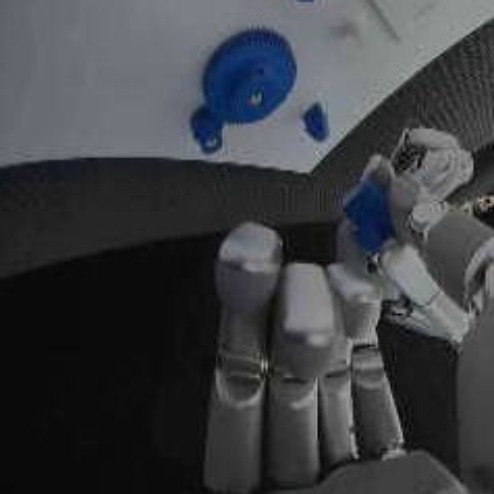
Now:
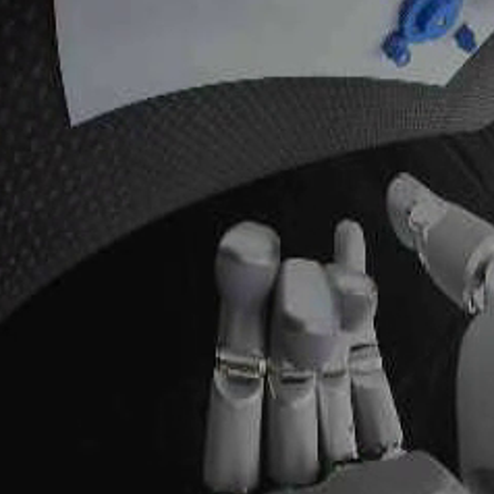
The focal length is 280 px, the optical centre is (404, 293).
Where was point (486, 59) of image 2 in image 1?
[362, 147]
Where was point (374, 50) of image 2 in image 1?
[184, 128]
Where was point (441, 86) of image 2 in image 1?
[303, 172]
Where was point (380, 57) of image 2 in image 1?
[197, 135]
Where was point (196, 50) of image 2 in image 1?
out of view
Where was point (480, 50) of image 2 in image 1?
[351, 137]
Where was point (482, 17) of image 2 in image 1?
[343, 97]
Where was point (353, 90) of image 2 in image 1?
[171, 171]
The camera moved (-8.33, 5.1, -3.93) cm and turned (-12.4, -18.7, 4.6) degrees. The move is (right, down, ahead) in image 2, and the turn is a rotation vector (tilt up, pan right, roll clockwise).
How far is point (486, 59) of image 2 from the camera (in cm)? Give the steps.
Same point in image 1: (362, 147)
Lens distortion: too large to triangulate
Depth by eye ≈ 35.2 cm
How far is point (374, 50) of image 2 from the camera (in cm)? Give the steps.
Same point in image 1: (184, 128)
Lens distortion: too large to triangulate
Depth by eye ≈ 20.4 cm
